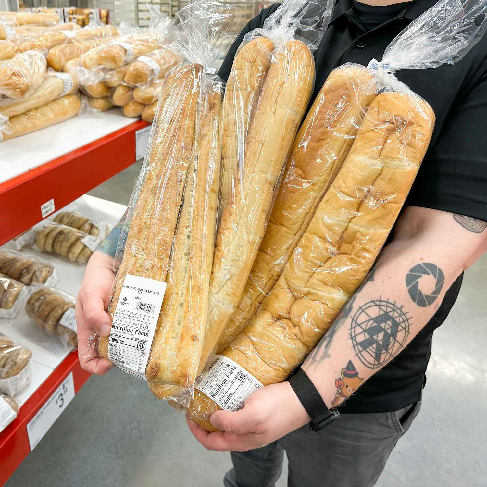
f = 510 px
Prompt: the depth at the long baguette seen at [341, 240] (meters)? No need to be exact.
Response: ~0.63 m

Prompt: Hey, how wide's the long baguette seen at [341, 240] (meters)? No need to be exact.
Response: ~0.09 m

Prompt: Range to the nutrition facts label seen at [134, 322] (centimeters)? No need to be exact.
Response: ~61 cm

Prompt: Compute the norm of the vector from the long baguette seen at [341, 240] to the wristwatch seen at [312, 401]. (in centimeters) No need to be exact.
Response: ~20 cm

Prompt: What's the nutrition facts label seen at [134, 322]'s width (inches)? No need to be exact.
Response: ~2 in

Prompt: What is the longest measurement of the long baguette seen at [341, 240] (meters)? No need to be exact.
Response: ~0.48 m

